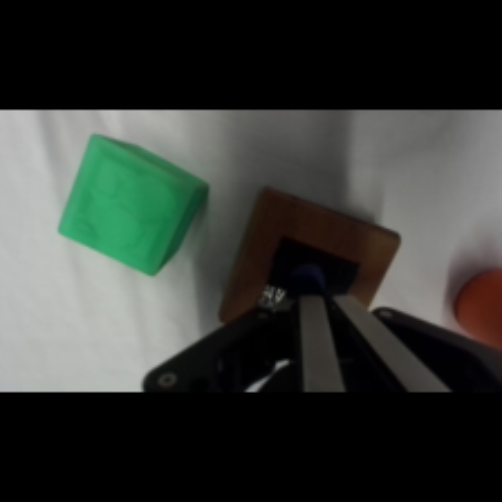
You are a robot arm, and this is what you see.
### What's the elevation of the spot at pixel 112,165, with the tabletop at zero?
2.1 inches

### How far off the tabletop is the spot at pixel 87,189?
2.1 inches

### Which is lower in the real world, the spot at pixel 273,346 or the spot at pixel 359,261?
the spot at pixel 359,261

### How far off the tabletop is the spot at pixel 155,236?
2.0 inches

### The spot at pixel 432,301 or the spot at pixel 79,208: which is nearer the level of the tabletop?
the spot at pixel 432,301

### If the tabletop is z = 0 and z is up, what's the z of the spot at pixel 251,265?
1.4 inches

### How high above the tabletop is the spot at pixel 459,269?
0.0 inches

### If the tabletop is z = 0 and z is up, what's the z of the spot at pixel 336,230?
1.5 inches

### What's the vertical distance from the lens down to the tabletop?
7.6 inches

